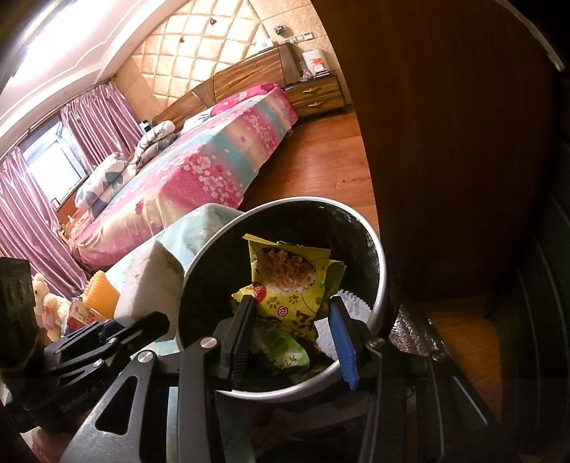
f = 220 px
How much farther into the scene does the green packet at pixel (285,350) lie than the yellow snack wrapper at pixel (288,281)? 93 mm
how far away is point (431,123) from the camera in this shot 195 mm
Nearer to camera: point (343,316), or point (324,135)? point (343,316)
